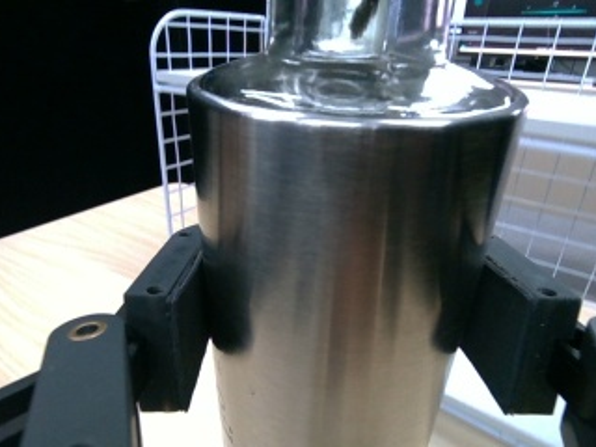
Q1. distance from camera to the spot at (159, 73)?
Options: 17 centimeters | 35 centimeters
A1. 35 centimeters

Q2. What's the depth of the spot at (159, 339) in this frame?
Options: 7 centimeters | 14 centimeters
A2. 7 centimeters

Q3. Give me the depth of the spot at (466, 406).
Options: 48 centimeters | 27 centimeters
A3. 27 centimeters

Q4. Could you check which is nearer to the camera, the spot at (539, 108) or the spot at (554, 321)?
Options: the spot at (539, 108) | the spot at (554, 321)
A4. the spot at (554, 321)

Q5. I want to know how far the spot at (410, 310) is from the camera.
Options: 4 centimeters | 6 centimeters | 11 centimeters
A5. 6 centimeters

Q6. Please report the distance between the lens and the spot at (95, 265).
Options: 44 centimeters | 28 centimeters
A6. 44 centimeters

